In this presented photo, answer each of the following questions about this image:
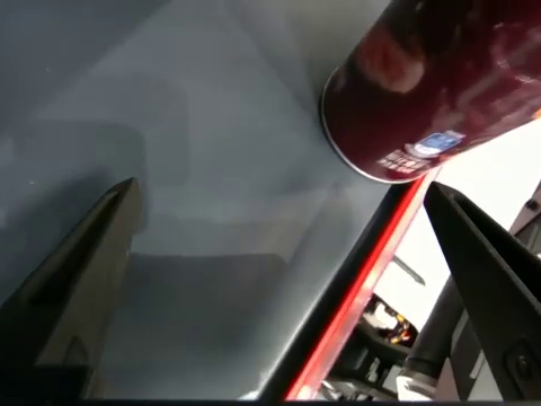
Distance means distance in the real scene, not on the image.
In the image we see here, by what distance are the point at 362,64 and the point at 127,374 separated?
144 millimetres

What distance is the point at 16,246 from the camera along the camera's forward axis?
0.131 metres

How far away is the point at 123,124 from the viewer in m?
0.152

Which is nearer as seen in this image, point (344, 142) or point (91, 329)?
point (91, 329)

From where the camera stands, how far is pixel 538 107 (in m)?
0.109

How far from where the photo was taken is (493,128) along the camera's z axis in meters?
0.121

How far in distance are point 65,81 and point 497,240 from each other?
0.166 metres

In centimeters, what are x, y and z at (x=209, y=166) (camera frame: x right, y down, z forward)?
(-2.6, -1.5, 15.6)

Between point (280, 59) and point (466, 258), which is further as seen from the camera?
point (280, 59)

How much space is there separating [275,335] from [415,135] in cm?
9.3

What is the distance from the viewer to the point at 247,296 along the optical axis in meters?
0.147

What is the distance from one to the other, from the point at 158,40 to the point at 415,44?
11.0 centimetres

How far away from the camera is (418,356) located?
0.388 m

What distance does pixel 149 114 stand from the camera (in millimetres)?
156

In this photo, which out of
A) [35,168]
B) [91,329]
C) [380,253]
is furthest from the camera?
[380,253]

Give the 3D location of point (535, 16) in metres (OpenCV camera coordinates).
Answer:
(0.062, -0.043, 0.088)

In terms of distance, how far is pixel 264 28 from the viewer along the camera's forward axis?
18.1cm

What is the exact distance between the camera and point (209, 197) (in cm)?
15.3

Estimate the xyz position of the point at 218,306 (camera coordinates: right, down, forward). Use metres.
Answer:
(-0.021, 0.041, 0.143)

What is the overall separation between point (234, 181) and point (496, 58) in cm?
9.9

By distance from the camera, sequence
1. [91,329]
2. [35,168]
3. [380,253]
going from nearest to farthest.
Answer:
[91,329] < [35,168] < [380,253]

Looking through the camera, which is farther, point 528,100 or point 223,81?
point 223,81

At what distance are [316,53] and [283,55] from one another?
0.017 metres
